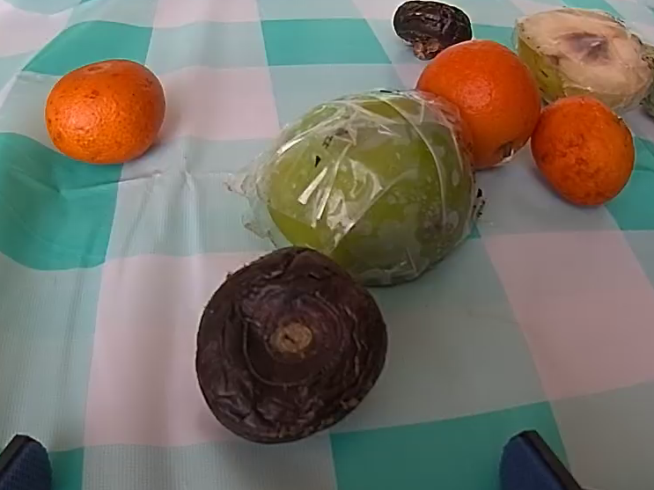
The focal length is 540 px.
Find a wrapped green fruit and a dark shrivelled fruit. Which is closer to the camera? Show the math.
Wrapped green fruit: at (368, 188), depth ~ 13.2 cm
Dark shrivelled fruit: at (290, 344), depth ~ 11.0 cm
Compare the depths: 11.0 < 13.2
Closer to the camera: dark shrivelled fruit
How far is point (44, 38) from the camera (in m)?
0.26
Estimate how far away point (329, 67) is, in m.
0.23
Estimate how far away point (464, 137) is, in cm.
14.5
